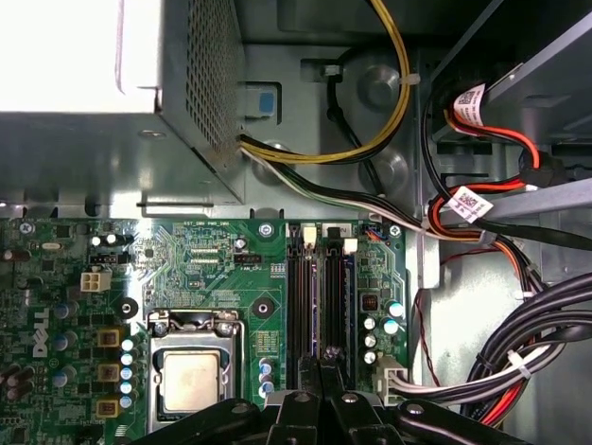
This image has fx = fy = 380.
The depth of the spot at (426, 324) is 22.1 cm.
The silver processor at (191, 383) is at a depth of 19.8 cm.
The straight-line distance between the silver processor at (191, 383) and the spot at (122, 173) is 12.3 cm.
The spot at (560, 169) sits 13.8 cm from the camera.
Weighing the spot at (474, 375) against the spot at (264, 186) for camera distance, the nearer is the spot at (474, 375).
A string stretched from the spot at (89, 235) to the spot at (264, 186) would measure 10.2 cm.
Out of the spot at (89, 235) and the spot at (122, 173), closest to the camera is the spot at (122, 173).
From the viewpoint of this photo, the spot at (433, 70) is 22.3 cm away.
